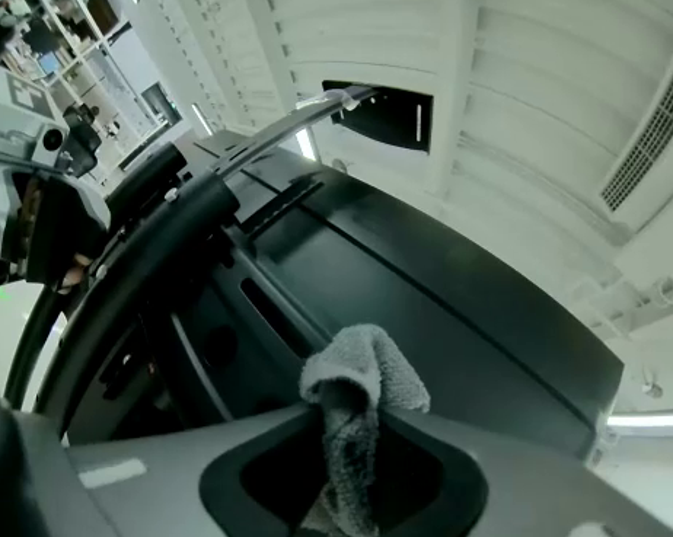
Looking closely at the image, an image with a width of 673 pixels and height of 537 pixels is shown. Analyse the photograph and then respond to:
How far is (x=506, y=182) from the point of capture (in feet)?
3.866

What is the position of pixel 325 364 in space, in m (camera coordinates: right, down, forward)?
(-0.005, 0.043, 0.093)

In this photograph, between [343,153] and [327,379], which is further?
[343,153]

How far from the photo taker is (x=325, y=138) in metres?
2.296

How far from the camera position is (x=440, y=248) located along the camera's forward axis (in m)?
0.267

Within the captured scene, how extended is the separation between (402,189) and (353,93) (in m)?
1.850

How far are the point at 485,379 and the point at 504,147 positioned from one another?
1479 mm

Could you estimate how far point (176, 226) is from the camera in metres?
0.162

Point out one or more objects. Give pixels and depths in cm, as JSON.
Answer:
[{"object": "cloth", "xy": [354, 399], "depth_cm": 8.6}, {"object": "panel", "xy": [439, 285], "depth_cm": 23.2}]

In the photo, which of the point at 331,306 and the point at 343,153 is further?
the point at 343,153

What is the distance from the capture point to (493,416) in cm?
14.7

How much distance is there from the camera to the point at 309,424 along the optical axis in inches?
3.01

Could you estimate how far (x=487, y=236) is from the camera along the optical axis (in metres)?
1.572

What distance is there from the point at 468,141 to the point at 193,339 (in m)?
1.675

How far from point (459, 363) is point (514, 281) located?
0.140m

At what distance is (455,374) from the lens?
0.574 ft

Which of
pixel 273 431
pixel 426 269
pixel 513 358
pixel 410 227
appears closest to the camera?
pixel 273 431

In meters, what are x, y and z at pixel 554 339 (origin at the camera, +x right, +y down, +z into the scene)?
(0.249, 0.076, 0.176)
